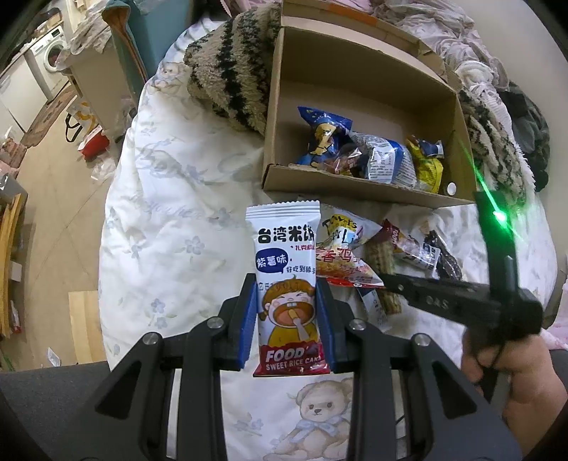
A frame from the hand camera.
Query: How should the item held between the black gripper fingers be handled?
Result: It should be gripped gently so that the packaging is not crushed or torn.
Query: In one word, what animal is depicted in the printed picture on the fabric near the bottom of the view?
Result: Bear
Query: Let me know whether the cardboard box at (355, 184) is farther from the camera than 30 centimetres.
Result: no
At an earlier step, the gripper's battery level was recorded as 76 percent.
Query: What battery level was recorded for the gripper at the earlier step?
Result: 76 percent
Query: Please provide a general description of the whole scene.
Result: A black gripper holds a packaged snack above a bed or similar surface covered with a patterned white sheet. An open brown box containing several colourful packets stands behind it, with more packets lying in front of the box. A person's hand grips a black device on the right, and a wooden floor is visible on the left.
